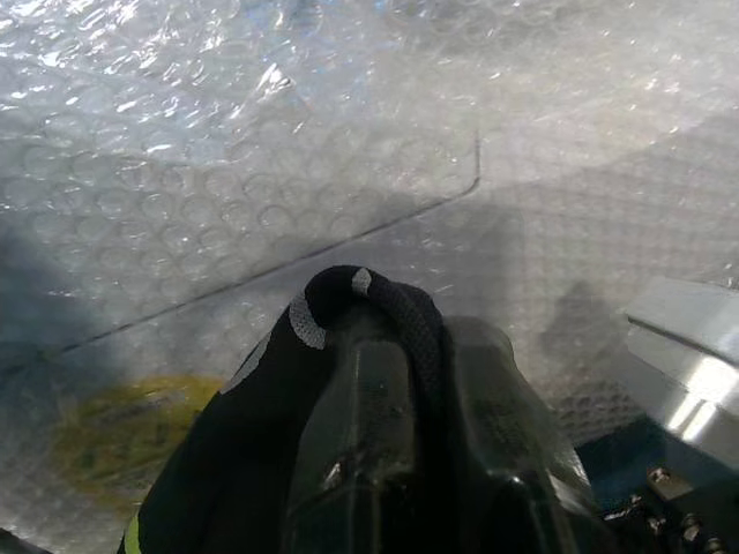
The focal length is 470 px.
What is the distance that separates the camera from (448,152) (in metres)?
0.128

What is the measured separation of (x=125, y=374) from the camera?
0.435ft

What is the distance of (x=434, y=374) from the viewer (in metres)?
0.075

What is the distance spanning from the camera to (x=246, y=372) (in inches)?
4.77

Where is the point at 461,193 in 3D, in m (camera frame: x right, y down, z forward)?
(0.026, -0.024, 0.135)

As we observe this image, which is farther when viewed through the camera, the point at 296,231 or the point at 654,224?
the point at 654,224

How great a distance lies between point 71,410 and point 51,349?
2.2 cm

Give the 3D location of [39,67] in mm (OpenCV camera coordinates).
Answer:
(-68, -43, 95)

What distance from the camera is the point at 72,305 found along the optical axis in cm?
11.8

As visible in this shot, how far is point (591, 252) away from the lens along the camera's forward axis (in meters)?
0.164

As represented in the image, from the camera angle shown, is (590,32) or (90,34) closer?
(90,34)

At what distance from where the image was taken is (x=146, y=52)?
10.0 cm

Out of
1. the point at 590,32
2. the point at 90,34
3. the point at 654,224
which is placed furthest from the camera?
the point at 654,224

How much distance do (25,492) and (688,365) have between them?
0.197 meters

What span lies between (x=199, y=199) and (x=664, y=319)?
138 mm

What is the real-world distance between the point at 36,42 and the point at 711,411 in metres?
0.171

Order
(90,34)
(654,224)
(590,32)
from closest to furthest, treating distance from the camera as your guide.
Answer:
(90,34) → (590,32) → (654,224)

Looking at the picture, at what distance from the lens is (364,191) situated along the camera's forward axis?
0.123m

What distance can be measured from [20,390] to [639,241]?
201mm

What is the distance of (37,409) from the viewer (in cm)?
13.1

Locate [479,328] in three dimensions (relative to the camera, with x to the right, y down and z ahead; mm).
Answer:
(20, 9, 87)

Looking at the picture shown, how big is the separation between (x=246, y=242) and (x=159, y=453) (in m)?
0.080

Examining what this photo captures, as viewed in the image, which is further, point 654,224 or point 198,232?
point 654,224
